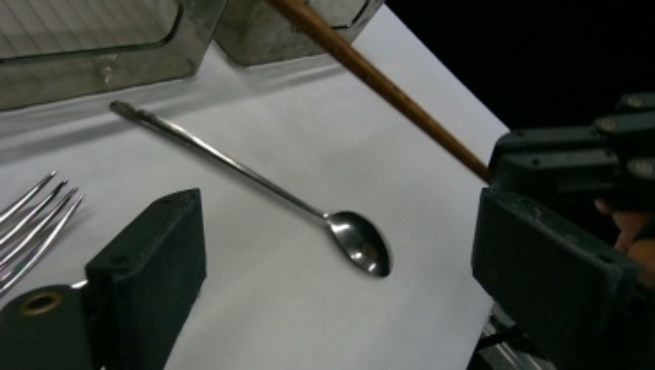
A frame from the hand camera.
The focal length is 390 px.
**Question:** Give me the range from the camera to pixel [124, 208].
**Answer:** About 6.7 inches.

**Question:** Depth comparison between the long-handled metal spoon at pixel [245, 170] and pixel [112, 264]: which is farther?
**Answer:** The long-handled metal spoon at pixel [245, 170].

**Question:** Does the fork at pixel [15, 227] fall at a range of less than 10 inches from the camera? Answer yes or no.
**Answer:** Yes.

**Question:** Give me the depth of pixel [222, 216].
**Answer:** About 7.7 inches.

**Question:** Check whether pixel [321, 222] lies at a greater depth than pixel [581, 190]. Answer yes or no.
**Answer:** Yes.

